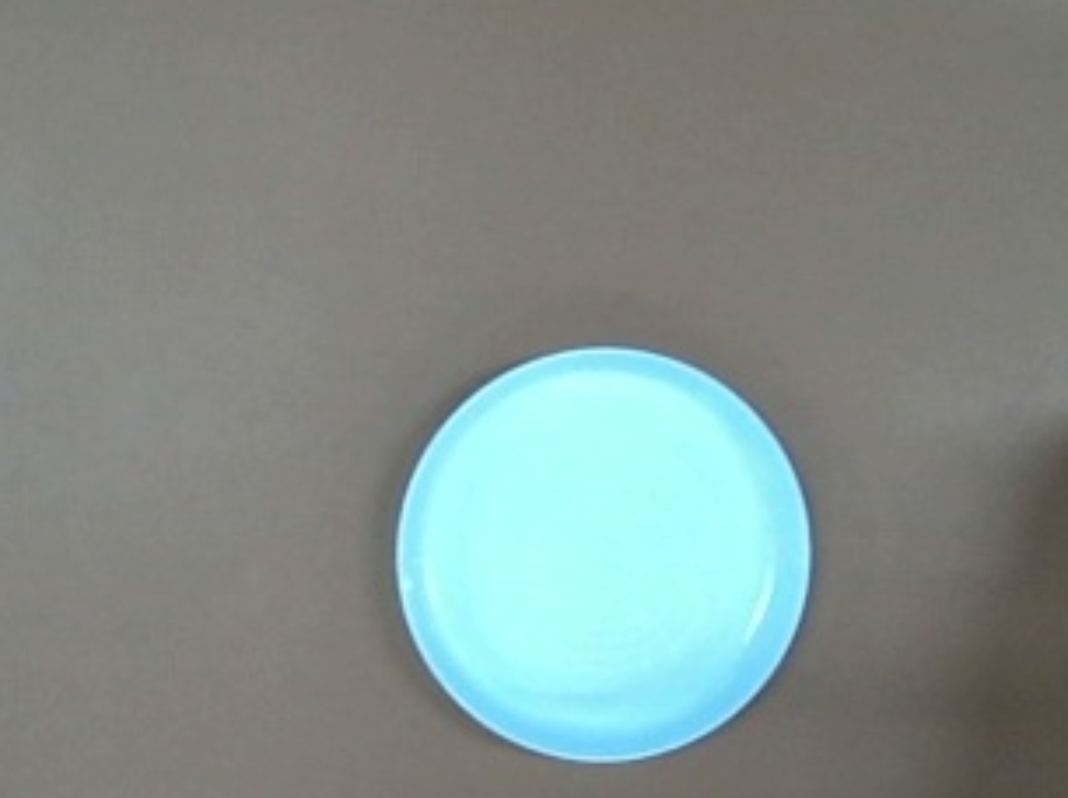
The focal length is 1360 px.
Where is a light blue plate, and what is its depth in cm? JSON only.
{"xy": [600, 547], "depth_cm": 62.5}
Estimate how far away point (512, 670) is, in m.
0.62
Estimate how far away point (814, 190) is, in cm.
63.1
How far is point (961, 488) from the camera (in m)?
0.64
